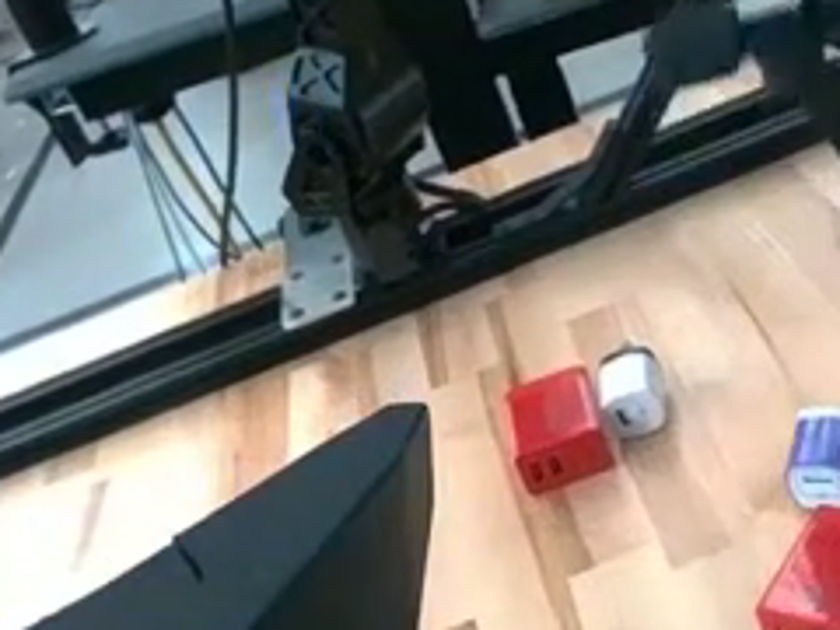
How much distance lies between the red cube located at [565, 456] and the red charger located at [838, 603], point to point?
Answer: 17.1cm
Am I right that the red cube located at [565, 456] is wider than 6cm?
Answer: nope
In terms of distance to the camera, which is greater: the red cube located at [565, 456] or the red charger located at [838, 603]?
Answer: the red cube
